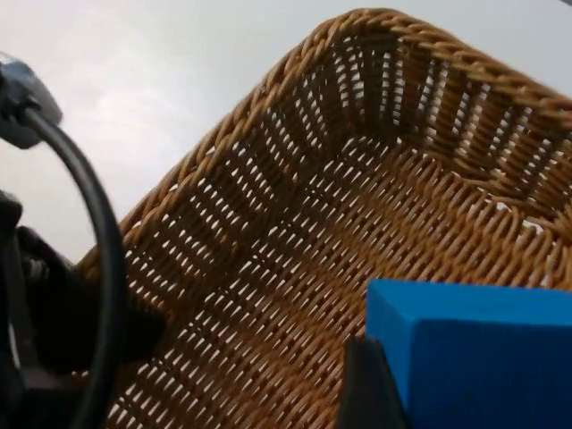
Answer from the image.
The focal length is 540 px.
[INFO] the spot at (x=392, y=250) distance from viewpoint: 12.4 inches.
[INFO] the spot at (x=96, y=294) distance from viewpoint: 9.3 inches.
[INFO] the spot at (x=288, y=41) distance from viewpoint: 19.3 inches.
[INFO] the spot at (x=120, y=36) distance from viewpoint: 20.2 inches.
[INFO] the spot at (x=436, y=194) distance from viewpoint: 12.9 inches.
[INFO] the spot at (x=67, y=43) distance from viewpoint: 20.3 inches.
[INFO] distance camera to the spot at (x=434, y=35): 11.1 inches.
